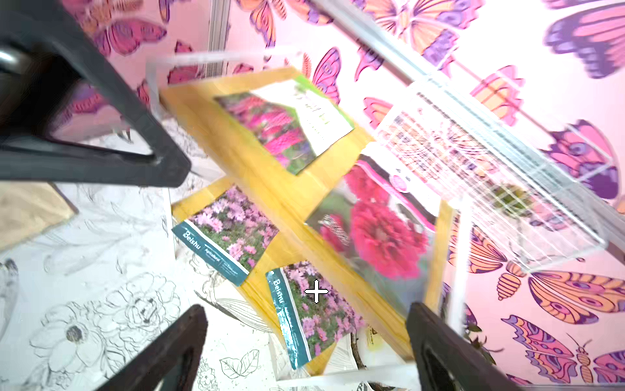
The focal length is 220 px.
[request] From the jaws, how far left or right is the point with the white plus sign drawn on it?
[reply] Right by 11 mm.
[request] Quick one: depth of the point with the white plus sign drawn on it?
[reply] 320 mm.
